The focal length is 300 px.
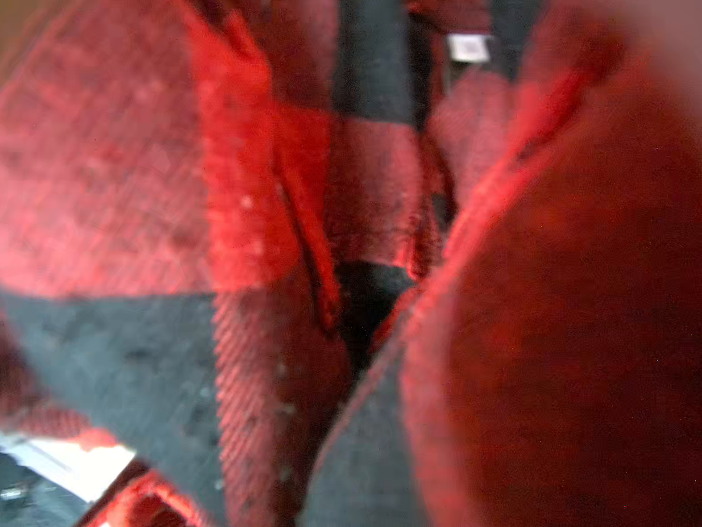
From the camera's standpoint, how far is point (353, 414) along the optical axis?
6.5 centimetres

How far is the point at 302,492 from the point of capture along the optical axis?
0.077 meters

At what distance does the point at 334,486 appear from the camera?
63mm

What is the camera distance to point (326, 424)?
8.6cm

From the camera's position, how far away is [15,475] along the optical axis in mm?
297

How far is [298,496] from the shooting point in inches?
3.01

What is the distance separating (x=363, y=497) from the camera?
0.190 ft

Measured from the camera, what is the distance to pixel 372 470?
0.059 metres
